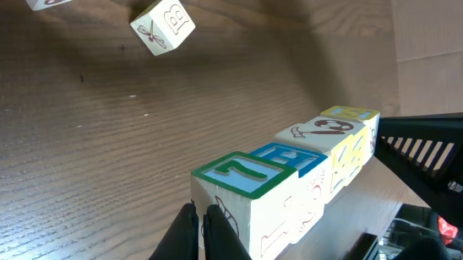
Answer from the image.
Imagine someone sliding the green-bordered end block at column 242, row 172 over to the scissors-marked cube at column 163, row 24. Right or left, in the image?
left

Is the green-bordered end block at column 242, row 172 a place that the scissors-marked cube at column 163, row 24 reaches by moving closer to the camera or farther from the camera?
closer

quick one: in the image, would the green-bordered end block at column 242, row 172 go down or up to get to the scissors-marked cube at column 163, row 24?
up

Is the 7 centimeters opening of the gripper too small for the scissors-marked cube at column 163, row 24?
No.

